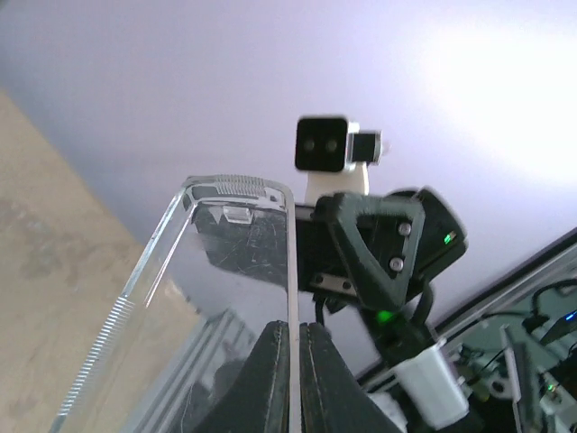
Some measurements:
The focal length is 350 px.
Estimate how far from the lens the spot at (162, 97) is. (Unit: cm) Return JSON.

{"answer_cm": 64.6}

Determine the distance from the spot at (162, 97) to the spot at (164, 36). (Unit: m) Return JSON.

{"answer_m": 0.106}

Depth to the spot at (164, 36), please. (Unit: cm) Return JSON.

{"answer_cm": 62.5}

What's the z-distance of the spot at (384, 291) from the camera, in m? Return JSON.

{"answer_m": 0.184}

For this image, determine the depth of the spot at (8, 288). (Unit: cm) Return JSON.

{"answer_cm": 37.8}

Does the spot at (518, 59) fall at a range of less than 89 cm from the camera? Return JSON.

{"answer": true}

